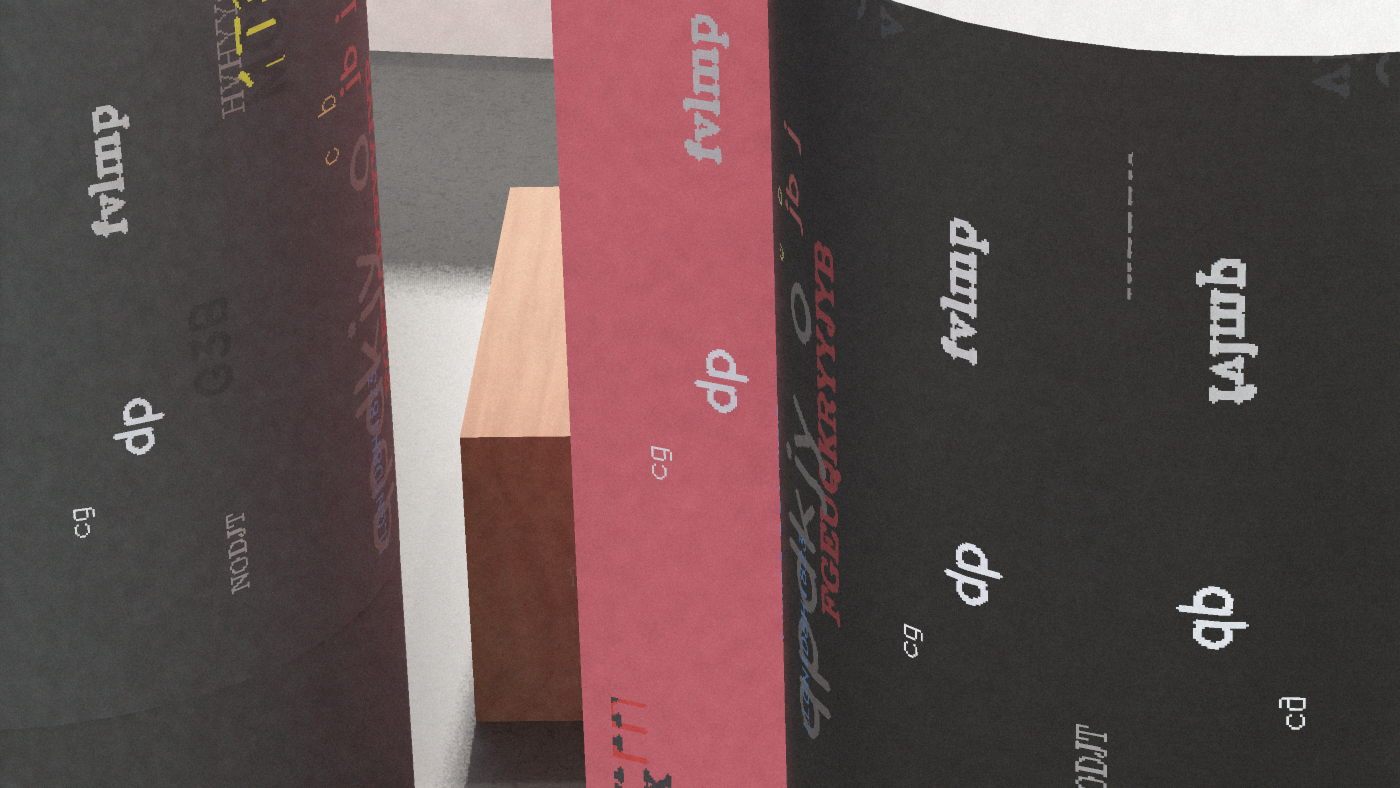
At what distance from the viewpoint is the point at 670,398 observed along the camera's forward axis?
1.649 ft

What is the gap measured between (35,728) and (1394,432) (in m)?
0.190

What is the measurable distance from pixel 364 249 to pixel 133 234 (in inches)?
1.55

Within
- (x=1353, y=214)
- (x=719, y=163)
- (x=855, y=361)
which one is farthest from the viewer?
(x=719, y=163)

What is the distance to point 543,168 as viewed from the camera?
76.9cm

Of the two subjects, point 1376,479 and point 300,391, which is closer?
point 1376,479

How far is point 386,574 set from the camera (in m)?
0.537

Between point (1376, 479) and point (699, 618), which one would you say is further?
point (699, 618)

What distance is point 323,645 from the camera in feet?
1.719

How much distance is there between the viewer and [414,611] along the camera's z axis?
0.619 meters

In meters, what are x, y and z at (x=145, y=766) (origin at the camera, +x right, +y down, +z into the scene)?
(-0.063, 0.042, 0.512)

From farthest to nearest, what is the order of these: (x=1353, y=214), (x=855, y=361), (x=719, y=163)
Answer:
(x=719, y=163), (x=855, y=361), (x=1353, y=214)

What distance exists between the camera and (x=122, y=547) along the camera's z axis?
50.1cm

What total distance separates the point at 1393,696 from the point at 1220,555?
2.0 cm

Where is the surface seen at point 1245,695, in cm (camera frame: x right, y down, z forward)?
(4.6, 2.5, 38.3)

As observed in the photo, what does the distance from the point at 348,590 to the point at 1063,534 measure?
16.2 cm

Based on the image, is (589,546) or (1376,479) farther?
(589,546)

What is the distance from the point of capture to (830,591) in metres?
0.407

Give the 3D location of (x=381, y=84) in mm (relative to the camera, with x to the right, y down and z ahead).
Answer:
(-57, -55, 809)

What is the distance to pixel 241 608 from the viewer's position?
0.512 m

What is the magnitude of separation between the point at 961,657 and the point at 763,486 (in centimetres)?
11.0

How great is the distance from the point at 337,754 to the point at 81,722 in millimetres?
36

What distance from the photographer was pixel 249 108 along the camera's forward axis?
492 mm
